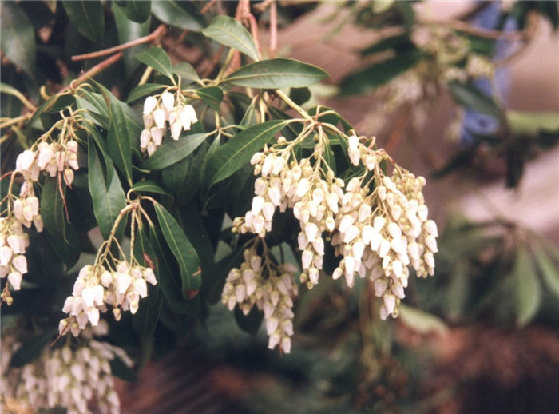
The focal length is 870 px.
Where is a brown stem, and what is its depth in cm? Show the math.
Position in the image: (124, 45)
Edges: (73, 60), (166, 30)
Size in the image = sqrt((166 - 73)**2 + (60 - 30)**2) = 98 px
Physical size ~ 6.5 cm
Depth = focal length * physical size / size in the image = 870 * 6.5 / 98 = 57.7 cm
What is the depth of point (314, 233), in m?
0.455
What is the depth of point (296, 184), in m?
0.459
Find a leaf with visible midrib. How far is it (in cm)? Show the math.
Position in the image: (276, 74)
Edges: (223, 79), (327, 73)
Size in the image = sqrt((327 - 223)**2 + (79 - 73)**2) = 104 px
Physical size ~ 6.1 cm
Depth = focal length * physical size / size in the image = 870 * 6.1 / 104 = 51.0 cm
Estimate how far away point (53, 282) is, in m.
0.560
